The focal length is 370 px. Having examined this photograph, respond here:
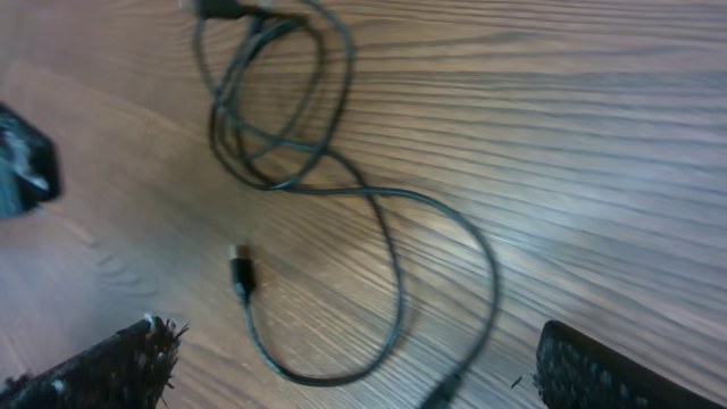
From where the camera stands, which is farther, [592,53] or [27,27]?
[27,27]

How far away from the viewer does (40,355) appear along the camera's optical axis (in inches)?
17.66

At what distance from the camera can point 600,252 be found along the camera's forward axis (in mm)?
183

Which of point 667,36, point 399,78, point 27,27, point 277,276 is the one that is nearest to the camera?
point 667,36

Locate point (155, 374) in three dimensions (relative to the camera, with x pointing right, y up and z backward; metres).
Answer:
(-0.048, -0.040, -0.085)

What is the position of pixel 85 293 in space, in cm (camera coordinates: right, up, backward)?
(-31.4, -10.4, -41.7)

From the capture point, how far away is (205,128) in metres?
0.351

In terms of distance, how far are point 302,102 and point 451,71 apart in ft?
0.392

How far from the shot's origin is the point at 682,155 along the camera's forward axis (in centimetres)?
17.2

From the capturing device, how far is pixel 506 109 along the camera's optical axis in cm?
21.5

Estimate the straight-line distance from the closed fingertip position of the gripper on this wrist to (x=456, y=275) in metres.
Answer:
0.135

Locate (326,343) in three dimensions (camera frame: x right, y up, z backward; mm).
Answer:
(-23, -97, -253)

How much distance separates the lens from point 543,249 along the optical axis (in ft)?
0.643

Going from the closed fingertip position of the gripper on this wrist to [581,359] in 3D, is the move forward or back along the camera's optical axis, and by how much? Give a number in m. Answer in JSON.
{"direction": "back", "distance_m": 0.017}

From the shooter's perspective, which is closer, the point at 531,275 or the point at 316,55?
the point at 531,275

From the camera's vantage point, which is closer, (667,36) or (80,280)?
(667,36)

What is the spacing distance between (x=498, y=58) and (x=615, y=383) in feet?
0.650

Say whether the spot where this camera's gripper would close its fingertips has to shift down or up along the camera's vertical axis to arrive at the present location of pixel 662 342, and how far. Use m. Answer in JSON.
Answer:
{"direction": "down", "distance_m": 0.029}

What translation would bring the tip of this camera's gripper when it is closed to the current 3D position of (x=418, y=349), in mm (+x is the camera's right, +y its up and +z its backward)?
(35, -54, -127)

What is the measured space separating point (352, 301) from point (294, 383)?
3.00 inches

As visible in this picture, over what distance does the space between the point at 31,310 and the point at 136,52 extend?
0.361 metres

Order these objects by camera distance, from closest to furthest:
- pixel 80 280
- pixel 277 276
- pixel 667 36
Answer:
pixel 667 36 < pixel 277 276 < pixel 80 280

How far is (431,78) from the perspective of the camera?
0.242 meters

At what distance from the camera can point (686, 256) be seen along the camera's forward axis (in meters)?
0.167

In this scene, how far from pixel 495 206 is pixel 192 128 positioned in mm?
294

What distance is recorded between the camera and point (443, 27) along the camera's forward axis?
242 millimetres

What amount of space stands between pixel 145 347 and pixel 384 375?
0.584 ft
